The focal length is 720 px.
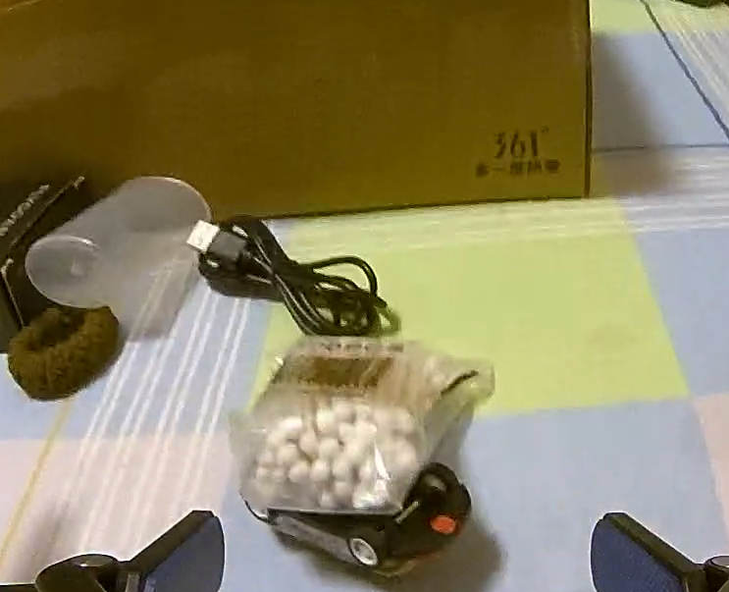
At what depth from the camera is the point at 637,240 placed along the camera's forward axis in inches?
11.18

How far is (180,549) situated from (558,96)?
0.778 feet

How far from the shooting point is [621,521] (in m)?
0.115

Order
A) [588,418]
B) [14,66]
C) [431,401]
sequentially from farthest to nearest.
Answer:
[14,66], [588,418], [431,401]

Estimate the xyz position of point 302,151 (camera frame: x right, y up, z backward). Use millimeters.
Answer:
(-27, 62, -312)

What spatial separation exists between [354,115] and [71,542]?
0.195 metres

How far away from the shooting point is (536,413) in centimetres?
22.1

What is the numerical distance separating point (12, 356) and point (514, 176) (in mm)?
220

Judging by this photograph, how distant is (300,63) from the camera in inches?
11.19

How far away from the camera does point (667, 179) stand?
31.6 centimetres

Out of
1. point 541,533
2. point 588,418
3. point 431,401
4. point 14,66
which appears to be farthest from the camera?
point 14,66

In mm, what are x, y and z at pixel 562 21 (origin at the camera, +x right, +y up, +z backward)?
(74, 105, -259)

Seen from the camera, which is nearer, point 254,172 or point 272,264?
point 272,264

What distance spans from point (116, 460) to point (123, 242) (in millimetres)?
103

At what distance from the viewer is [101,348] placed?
0.273 m

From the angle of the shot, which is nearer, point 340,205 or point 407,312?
point 407,312

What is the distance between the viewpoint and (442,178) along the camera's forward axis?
312 millimetres

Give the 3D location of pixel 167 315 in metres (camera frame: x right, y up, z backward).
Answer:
(-0.080, -0.007, -0.292)

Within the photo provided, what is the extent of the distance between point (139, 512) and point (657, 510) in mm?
154

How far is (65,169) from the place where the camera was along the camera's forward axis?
1.079 ft

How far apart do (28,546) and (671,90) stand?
39.2 cm

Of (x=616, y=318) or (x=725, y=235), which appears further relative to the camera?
(x=725, y=235)

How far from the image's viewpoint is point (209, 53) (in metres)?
0.285
